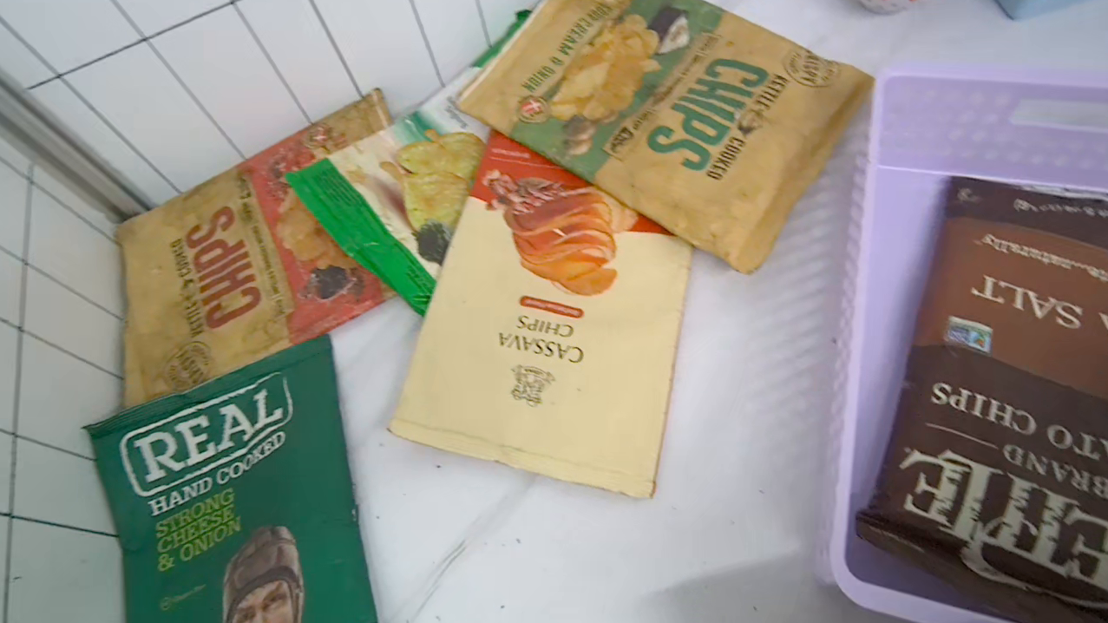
The range from the camera to the tan CHIPS bag @ (665, 98) is 47.9 cm.
The overall length of the tan CHIPS bag @ (665, 98) works out to 27.8 cm.
